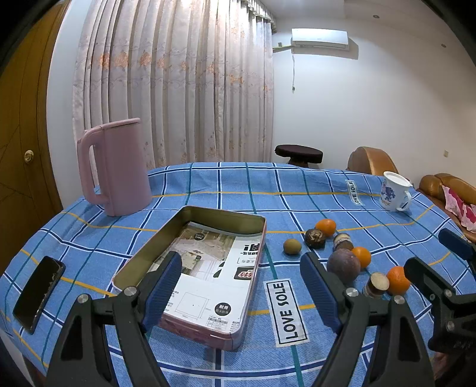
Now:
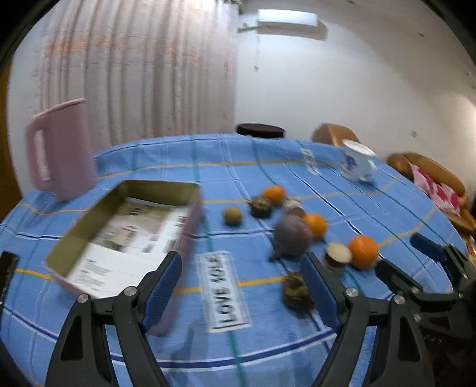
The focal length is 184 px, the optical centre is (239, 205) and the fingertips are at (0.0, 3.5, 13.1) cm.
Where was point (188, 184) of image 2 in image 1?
[254, 216]
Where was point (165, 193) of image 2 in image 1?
[229, 221]
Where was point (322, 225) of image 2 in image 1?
[367, 257]
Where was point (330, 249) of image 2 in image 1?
[372, 278]
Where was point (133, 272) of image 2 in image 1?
[204, 295]
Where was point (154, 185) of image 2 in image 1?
[219, 213]
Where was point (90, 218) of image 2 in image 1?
[156, 241]
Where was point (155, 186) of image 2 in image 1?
[219, 214]
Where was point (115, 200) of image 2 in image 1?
[179, 224]
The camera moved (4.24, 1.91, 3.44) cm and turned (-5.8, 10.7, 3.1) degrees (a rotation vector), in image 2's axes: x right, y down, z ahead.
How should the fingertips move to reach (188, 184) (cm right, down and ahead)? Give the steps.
In image 1: (254, 216)
Lens distortion: small
With the camera's turn undone = (254, 216) rotated by (5.8, -10.7, -3.1) degrees = (220, 197)
Parallax in x = 220 − 188 = 32 px
Pixels from centre = 220 − 239 = -19 px
Depth = (focal length × move right − pixels from centre × move ahead) ÷ parallax = (184 × 4.24 − (-19) × 3.44) ÷ 32 = (780.16 − (-65.36)) ÷ 32 = 845.52 ÷ 32 = 26.4 cm
Right of the camera ≈ -7.6 cm
Down from the camera ≈ -3.0 cm
Offset = (right, down, depth) − fingertips = (-7.6, -3.0, 26.4) − (0.0, 3.5, 13.1) = (-7.6, -6.5, 13.3) cm
Between the fingers? no
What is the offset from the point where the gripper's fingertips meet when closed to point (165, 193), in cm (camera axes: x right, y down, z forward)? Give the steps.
In image 1: (229, 221)
Lens distortion: too large to triangulate
Estimated depth ≈ 26.8 cm
Right of the camera ≈ -11.5 cm
Down from the camera ≈ -1.9 cm
Offset = (right, down, depth) − fingertips = (-11.5, -1.9, 26.8) − (0.0, 3.5, 13.1) = (-11.5, -5.4, 13.7) cm
Between the fingers? no
